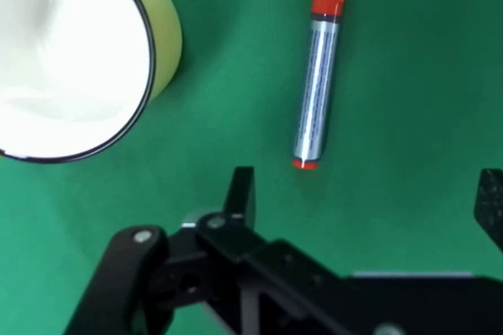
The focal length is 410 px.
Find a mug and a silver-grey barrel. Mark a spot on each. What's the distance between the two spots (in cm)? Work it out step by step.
Mug: at (54, 27), depth: about 23.6 cm
Silver-grey barrel: at (324, 29), depth: about 23.3 cm
Difference in the image plane: about 15.4 cm
Depth difference = 23.6 - 23.3 = 0.3 cm
Total distance = sqrt(difference in the image plane^2 + depth difference^2) = sqrt(15.4^2 + 0.3^2) = 15.4 cm
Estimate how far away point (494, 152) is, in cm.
27.8
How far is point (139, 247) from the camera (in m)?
0.102
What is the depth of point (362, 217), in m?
0.288
